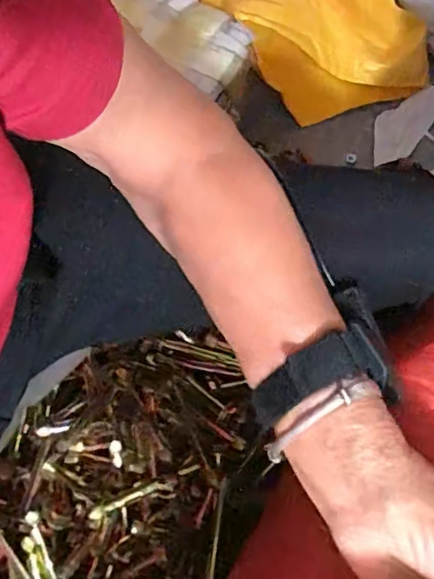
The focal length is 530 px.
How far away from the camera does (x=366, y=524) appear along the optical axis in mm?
261

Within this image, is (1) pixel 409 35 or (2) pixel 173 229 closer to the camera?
(2) pixel 173 229

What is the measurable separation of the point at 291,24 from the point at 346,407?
670 millimetres

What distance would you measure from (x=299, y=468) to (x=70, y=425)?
33.6 cm

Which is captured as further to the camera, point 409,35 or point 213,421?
point 409,35

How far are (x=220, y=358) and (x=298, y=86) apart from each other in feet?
1.752

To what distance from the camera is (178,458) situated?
20.55 inches

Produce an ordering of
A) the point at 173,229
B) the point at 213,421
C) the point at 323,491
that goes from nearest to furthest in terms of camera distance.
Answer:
the point at 323,491, the point at 173,229, the point at 213,421

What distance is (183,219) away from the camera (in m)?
0.305

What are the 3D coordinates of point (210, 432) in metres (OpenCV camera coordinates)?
(-0.004, 0.130, 0.526)

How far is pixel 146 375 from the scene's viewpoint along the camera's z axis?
55.7cm

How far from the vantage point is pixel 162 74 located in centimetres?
28.2

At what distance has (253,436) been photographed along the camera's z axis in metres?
0.516

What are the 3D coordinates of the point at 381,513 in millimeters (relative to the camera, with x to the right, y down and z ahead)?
(77, 101, 256)

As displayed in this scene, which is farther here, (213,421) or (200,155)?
(213,421)

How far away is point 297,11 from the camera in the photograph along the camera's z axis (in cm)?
79.5

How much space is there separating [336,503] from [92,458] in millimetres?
352

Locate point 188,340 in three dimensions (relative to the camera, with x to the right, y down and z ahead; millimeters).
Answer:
(-28, 50, 574)

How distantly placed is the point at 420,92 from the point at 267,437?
0.661m

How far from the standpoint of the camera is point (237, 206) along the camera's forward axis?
0.297 metres

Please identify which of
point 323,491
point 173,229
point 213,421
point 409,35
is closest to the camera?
point 323,491

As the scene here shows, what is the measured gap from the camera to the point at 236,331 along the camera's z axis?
12.01 inches
